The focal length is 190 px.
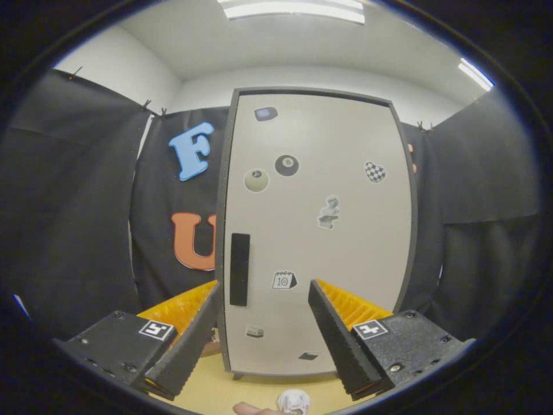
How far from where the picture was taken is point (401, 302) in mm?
282

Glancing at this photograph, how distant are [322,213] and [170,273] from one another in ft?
3.402

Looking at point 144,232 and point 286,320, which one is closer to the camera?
point 286,320

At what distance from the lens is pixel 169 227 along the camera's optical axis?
0.978 m

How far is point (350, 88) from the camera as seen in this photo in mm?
1361

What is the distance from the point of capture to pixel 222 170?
33.1 cm

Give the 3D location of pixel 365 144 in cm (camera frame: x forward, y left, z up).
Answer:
(32.4, -17.6, 14.1)

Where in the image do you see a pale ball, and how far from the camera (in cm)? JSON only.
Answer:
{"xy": [256, 181], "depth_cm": 32.6}

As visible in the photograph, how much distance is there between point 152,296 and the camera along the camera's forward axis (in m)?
0.915

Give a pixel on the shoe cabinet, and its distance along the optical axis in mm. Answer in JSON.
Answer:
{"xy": [317, 230], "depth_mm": 312}

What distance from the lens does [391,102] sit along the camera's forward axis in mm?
330

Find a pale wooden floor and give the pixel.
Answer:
(221, 391)

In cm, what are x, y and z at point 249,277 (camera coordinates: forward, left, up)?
(30.8, 4.5, -14.1)

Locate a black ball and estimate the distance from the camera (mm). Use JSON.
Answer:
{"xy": [287, 165], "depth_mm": 327}

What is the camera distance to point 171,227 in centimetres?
98.2

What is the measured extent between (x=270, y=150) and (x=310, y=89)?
21.2 cm

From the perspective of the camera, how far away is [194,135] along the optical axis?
1.035m

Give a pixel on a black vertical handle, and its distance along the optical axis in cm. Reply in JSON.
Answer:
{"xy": [239, 269], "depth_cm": 30.1}

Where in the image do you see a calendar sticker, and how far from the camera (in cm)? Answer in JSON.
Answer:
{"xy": [285, 279], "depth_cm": 30.5}

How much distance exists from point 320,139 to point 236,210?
0.217 meters

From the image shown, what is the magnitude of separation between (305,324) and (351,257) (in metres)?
0.173

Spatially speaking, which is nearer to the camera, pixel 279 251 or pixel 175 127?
pixel 279 251
